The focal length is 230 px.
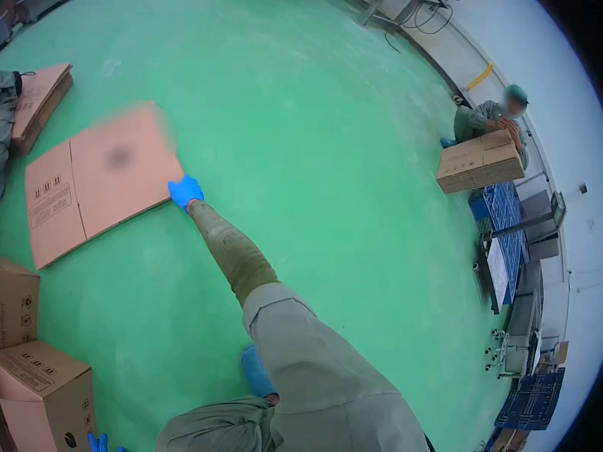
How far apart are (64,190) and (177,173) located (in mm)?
401

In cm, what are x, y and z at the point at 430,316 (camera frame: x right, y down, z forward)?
(66.0, 43.2, 96.8)

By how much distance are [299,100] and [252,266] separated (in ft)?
3.791

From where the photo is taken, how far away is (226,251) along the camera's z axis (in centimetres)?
39.2

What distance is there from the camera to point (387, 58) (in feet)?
5.467

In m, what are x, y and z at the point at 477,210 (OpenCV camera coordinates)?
(1.454, -0.140, 1.491)

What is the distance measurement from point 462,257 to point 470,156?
630 mm

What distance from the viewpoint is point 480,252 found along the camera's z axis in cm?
133.3

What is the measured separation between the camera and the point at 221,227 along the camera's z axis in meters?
0.424

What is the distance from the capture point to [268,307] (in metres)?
0.294

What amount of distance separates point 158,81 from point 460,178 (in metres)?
1.759

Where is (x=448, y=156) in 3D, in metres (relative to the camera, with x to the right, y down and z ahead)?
(1.010, -0.468, 1.289)

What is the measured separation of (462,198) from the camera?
1452mm

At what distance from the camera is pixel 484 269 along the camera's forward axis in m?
1.318

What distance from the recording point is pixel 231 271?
388 mm

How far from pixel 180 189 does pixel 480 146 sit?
1.706m

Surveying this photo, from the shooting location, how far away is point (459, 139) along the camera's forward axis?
4.578 feet

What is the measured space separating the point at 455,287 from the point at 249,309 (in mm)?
1272
